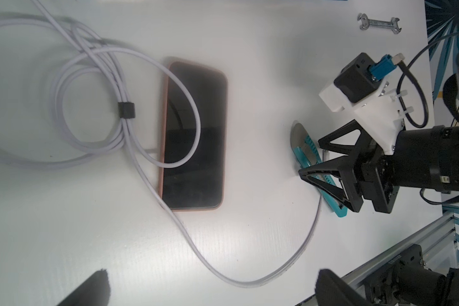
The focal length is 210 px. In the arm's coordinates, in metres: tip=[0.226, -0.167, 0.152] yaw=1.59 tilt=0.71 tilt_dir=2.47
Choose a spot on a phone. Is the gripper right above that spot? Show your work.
Phone: at (190, 183)
Going straight down, the gripper lands at: (145, 217)
Gap right in the image: about 0.044 m
Gap up in the image: about 0.030 m
Image right, in the arm's axes = (cos(yaw), sin(yaw)) = (cos(1.59), sin(1.59)) = (-0.019, 1.000)
Image up, in the arm's axes = (-sin(yaw), cos(yaw)) = (-1.000, -0.019)
Move = gap right * image right + gap up * image up = 0.044 * (-0.019, 1.000) + 0.030 * (-1.000, -0.019) = (-0.031, 0.043) m
Target = tip + move = (0.226, -0.167) + (-0.031, 0.043) = (0.195, -0.124) m
Distance to move = sqrt((-0.031)^2 + 0.043^2) = 0.053 m
Lined up (within 0.02 m)? 0.053 >= 0.02, so no
